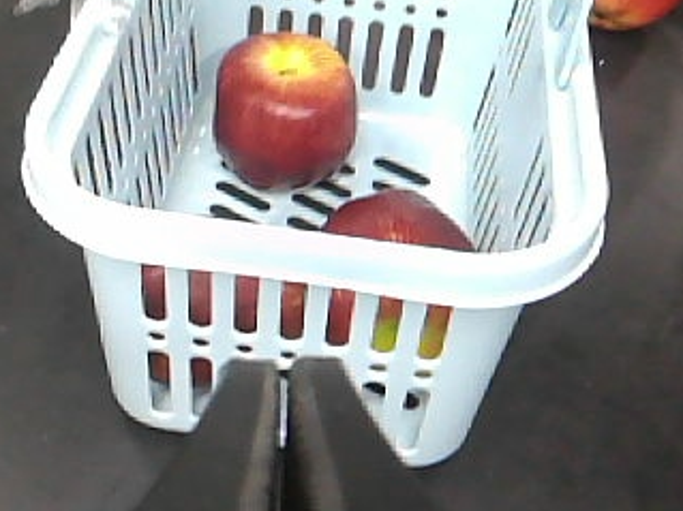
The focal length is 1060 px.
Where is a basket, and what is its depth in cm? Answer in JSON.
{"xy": [309, 257], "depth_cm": 31.9}
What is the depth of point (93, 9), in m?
0.40
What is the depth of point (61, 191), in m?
0.33
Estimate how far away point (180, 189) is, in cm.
51.8
